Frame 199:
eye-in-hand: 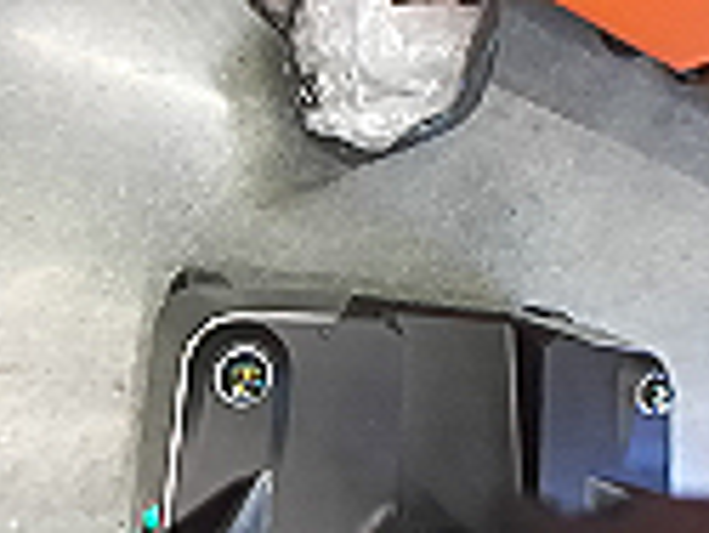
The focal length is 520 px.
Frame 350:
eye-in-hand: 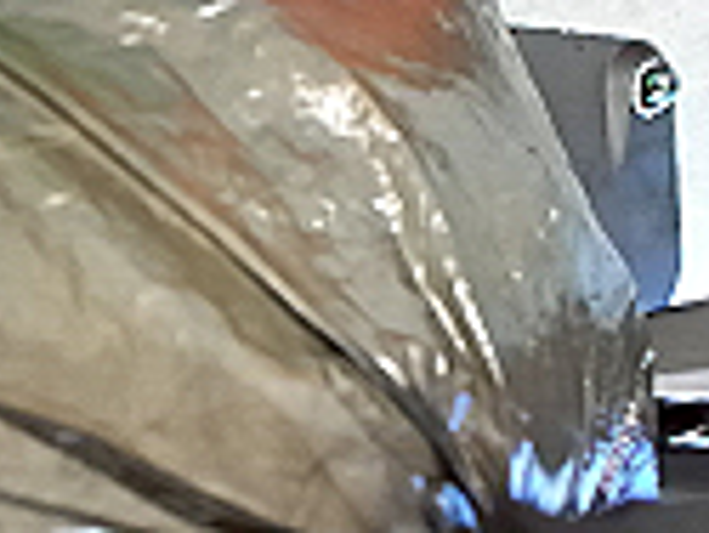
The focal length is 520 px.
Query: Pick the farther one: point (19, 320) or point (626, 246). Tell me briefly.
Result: The more distant is point (626, 246).
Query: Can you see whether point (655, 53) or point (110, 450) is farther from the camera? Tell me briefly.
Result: Farther: point (655, 53)
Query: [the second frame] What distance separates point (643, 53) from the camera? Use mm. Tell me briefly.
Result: It's roughly 533 mm from the lens.
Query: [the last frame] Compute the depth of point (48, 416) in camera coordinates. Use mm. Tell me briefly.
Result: Maybe 92 mm.
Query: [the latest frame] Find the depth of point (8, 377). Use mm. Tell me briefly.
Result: Approximately 94 mm.
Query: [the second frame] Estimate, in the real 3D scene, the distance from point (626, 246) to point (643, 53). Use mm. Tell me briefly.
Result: About 197 mm, straight-line.
